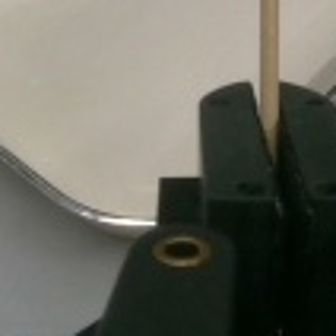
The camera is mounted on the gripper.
The depth at the surface at (x=283, y=198) is 87 millimetres.
Looking through the camera, the surface at (x=251, y=283) is about 81 millimetres away.
Of the surface at (x=128, y=274) and the surface at (x=147, y=103), the camera is closer to the surface at (x=128, y=274).
The camera sees the surface at (x=175, y=251) at a depth of 73 millimetres.
From the camera's viewpoint, the farther of the surface at (x=112, y=312) and the surface at (x=87, y=156) is the surface at (x=87, y=156).
Taking depth into account, the surface at (x=251, y=283) and the surface at (x=128, y=274) are 18 millimetres apart.
The Euclidean distance from the surface at (x=87, y=156) to the surface at (x=175, y=251) measures 103 millimetres.
As the crow flies, the surface at (x=147, y=103) to the surface at (x=283, y=198) is 101 millimetres.
